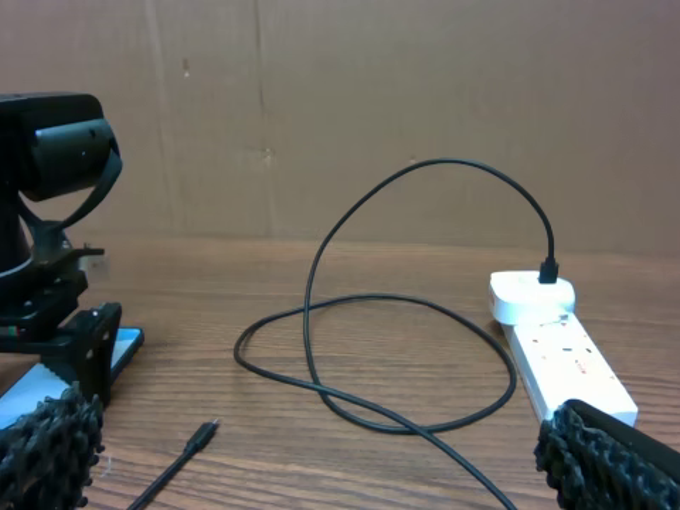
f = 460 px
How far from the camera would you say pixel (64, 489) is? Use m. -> 0.082 metres
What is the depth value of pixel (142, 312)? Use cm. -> 47.9 centimetres
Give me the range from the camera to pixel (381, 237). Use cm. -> 63.0 centimetres
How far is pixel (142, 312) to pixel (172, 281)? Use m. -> 0.068 metres
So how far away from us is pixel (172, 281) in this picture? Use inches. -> 21.3 inches
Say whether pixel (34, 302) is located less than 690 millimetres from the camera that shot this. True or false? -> true
